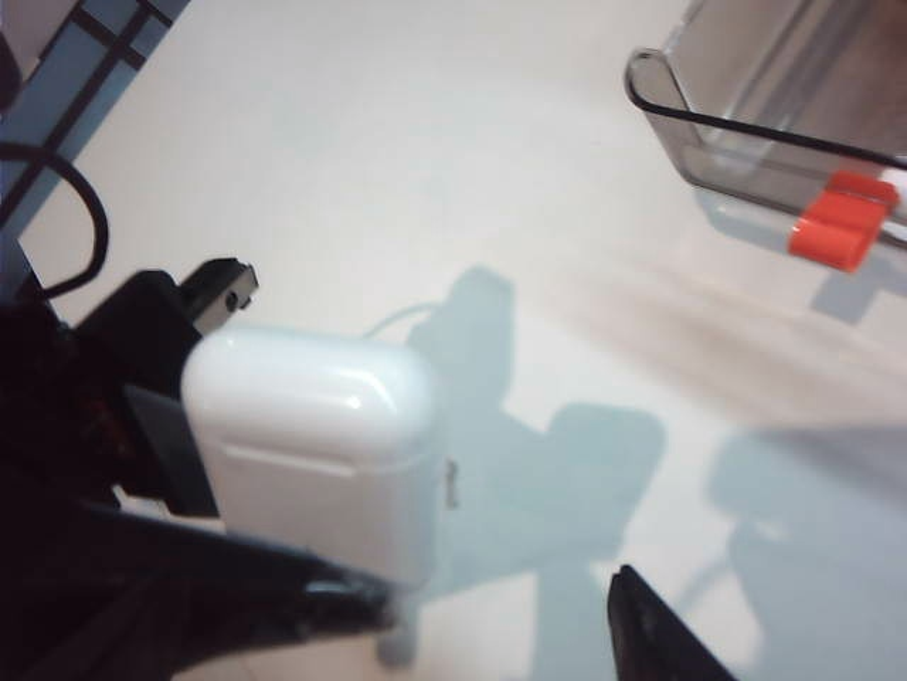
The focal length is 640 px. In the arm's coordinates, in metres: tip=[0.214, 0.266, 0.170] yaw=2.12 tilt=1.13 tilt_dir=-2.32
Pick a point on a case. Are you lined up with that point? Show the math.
Case: at (319, 419)
Going straight down, the gripper lands at: (658, 655)
Gap right in the picture ≈ -0.004 m
Gap up in the picture ≈ 0.021 m
Picture right, in the arm's axes = (cos(yaw), sin(yaw)) = (cos(2.12), sin(2.12)) = (-0.522, 0.853)
Picture up, in the arm's axes = (-sin(yaw), cos(yaw)) = (-0.853, -0.522)
Move = gap right * picture right + gap up * picture up = -0.004 * (-0.522, 0.853) + 0.021 * (-0.853, -0.522) = (-0.016, -0.014) m
Target = tip + move = (0.214, 0.266) + (-0.016, -0.014) = (0.198, 0.252) m
Distance to move = sqrt((-0.016)^2 + (-0.014)^2) = 0.021 m
Lined up (within 0.02 m)? 0.021 >= 0.02, so no
